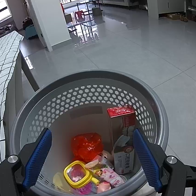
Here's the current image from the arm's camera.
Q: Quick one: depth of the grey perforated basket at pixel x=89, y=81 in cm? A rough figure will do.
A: 32cm
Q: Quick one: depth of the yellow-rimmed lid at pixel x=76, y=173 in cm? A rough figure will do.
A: 33cm
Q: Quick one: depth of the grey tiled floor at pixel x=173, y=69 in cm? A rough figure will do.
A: 139cm
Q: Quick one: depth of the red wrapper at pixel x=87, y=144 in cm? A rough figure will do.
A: 34cm
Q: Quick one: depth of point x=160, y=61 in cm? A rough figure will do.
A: 154cm
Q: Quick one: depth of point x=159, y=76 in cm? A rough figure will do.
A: 135cm
